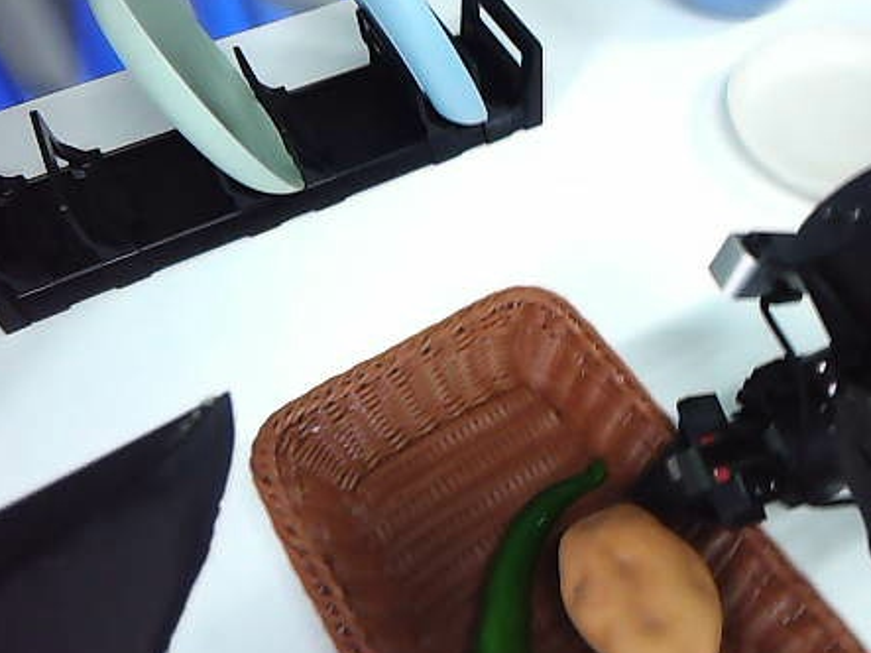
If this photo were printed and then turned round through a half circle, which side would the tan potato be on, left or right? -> left
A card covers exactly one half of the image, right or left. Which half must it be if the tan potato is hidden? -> right
